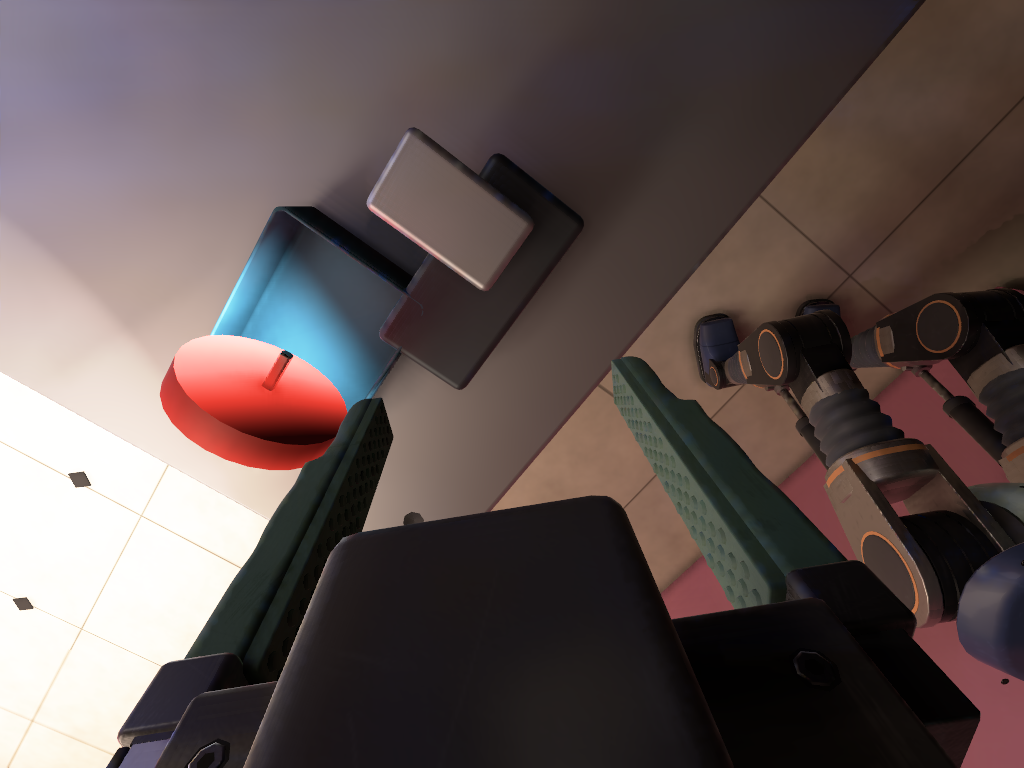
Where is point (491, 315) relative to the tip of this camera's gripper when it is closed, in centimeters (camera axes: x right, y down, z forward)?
(-1.3, -6.2, 22.4)

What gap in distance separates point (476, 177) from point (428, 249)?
0.056m

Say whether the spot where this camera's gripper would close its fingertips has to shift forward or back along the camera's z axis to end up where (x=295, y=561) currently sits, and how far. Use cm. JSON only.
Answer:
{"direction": "back", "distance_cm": 7.3}

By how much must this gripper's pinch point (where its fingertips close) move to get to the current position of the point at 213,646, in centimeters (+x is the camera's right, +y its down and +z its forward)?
(-4.5, 3.8, -9.0)

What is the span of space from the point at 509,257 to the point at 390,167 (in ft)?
0.308

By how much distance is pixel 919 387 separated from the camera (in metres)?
1.203

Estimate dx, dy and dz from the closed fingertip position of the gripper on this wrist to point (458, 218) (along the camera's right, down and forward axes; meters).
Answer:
(-0.031, -0.114, 0.141)

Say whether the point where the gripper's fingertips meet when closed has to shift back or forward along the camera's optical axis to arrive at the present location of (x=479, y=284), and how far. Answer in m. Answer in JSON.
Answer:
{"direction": "forward", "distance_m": 0.156}

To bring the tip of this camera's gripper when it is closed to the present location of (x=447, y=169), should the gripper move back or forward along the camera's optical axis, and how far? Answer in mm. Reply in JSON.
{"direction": "forward", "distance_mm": 131}

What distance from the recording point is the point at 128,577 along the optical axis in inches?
62.44

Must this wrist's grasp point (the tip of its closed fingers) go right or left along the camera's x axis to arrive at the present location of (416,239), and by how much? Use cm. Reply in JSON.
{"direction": "left", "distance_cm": 6.0}

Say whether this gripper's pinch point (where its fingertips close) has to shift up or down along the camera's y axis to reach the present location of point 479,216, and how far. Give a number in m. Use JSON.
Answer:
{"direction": "up", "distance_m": 0.115}

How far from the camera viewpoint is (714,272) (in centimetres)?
119.3

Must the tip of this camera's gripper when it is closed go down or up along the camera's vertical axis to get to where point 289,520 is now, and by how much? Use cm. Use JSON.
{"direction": "down", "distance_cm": 2.5}

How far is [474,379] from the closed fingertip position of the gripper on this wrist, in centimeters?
31.0

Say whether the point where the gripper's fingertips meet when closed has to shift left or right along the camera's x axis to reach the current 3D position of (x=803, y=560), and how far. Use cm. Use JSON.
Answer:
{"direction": "right", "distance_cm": 5.1}

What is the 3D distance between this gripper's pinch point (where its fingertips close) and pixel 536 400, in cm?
31.6

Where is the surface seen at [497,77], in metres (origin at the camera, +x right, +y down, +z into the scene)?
(-0.012, -0.250, 0.384)

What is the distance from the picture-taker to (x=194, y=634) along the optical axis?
1671 mm

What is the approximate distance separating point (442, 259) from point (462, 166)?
6.0 cm
